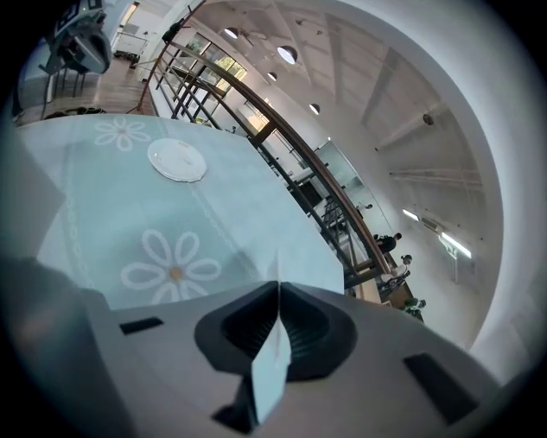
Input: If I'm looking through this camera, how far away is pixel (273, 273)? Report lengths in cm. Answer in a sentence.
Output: Pixel (273, 273) has a depth from the camera of 31.8 cm.
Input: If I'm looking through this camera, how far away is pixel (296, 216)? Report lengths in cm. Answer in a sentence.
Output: Pixel (296, 216) has a depth from the camera of 61.4 cm.
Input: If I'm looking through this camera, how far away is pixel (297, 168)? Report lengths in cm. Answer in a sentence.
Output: Pixel (297, 168) has a depth from the camera of 589.2 cm.
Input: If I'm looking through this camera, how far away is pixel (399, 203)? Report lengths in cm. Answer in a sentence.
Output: Pixel (399, 203) has a depth from the camera of 408.1 cm.
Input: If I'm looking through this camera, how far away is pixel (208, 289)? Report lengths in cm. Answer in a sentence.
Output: Pixel (208, 289) has a depth from the camera of 19.3 cm.
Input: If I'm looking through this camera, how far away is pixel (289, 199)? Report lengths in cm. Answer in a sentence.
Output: Pixel (289, 199) has a depth from the camera of 65.1 cm.
